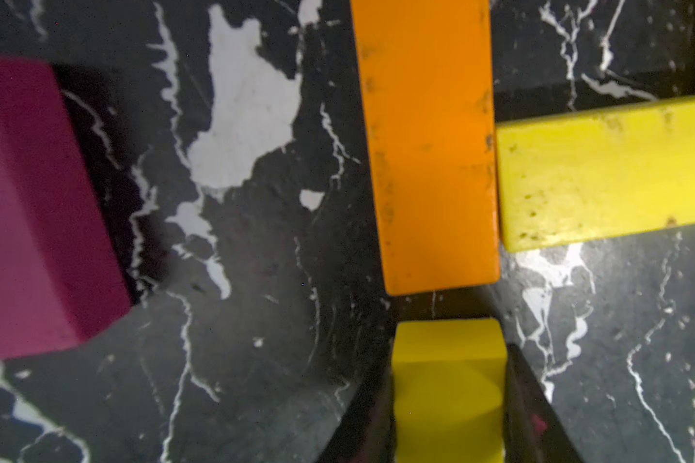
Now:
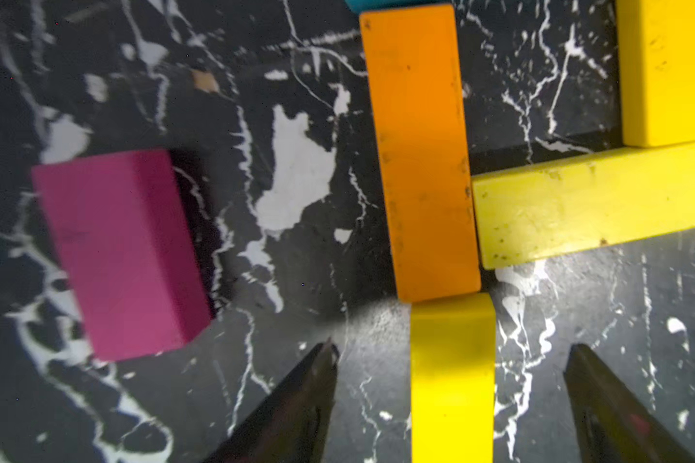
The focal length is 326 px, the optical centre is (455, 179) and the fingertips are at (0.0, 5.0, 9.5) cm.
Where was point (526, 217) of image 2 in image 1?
[570, 182]
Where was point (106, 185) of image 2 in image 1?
out of view
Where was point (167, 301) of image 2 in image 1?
[49, 287]
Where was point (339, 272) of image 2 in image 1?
[306, 249]
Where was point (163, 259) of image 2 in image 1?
[41, 228]
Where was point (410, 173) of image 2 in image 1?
[406, 110]
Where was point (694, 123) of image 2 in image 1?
out of view
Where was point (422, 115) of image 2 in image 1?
[427, 21]
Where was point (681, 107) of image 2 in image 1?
out of view
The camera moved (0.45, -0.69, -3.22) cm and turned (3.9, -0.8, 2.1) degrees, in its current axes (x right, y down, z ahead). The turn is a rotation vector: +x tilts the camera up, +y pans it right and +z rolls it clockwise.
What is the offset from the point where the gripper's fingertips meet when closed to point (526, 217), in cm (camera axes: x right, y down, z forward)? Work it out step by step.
Same point in image 1: (570, 182)
Lens distortion: small
Without the rotation = (570, 182) rotated by (-3.9, 0.8, -2.1) degrees = (576, 200)
Disparity in x = 576 - 526 = 50 px
Pixels from centre = 576 - 455 = 121 px
Depth = (focal length · move right - pixels from centre · move ahead) / disparity = (326 · 0.45 - 121 · (-3.22)) / 50 = (146.7 - (-389.62)) / 50 = 536.32 / 50 = 10.7 cm
Right of the camera = (x - centre x) · depth / focal length = (526 - 455) · 10.7 / 326 = 2.3 cm
Down from the camera = (y - centre y) · depth / focal length = (217 - 179) · 10.7 / 326 = 1.2 cm
Offset = (right, down, depth) - fingertips = (2.3, 1.2, 10.7) - (0.0, 5.0, 9.5) = (2.3, -3.8, 1.2) cm
Is that point where the fingertips would close? no
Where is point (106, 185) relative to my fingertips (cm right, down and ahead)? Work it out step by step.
Same point in image 1: out of view, so can't triangulate
Depth ≈ 9.6 cm
Right of the camera = (x - centre x) · depth / focal length = (106 - 455) · 9.6 / 326 = -10.3 cm
Down from the camera = (y - centre y) · depth / focal length = (185 - 179) · 9.6 / 326 = 0.2 cm
Offset = (right, down, depth) - fingertips = (-10.3, 0.2, 9.6) - (0.0, 5.0, 9.5) = (-10.3, -4.8, 0.1) cm
Is that point where the fingertips would close? no
